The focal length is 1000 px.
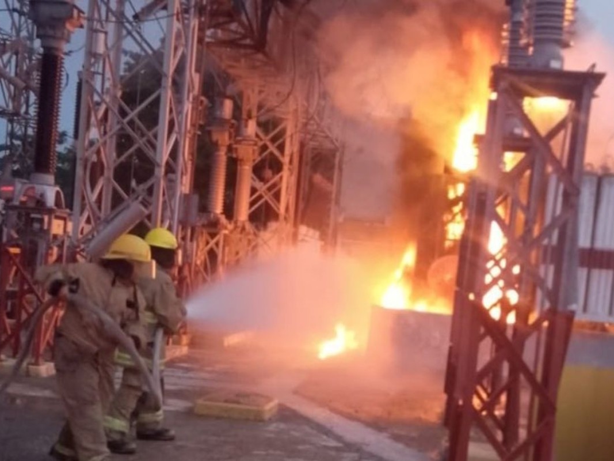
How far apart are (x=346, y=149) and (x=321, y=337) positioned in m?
7.69

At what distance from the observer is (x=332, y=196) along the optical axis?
91.3 ft

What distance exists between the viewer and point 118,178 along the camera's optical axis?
30990 mm

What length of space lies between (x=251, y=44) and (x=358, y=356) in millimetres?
5580

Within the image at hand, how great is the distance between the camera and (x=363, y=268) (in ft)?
91.6

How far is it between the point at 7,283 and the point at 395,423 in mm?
4689

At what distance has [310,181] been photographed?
30392 millimetres

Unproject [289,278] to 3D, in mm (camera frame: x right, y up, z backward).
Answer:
(-422, -1136, -23654)

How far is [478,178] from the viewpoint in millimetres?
7486

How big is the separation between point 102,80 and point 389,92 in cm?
556

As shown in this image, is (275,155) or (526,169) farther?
(275,155)

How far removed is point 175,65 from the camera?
45.6ft

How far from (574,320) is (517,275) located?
2.16 meters

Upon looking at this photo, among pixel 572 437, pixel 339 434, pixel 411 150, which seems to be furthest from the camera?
pixel 411 150

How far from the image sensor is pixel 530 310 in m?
8.32

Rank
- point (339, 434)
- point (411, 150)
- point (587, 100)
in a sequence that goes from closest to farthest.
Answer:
point (587, 100), point (339, 434), point (411, 150)

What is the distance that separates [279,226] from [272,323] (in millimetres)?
2343

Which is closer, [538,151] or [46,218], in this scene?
[538,151]

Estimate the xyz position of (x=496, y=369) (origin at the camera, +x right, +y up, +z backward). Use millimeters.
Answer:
(1417, -1033, -7475)

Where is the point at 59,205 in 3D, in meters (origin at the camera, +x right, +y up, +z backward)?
(-3.25, 0.33, -13.13)

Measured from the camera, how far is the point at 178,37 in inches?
553

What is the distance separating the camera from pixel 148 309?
26.7 ft
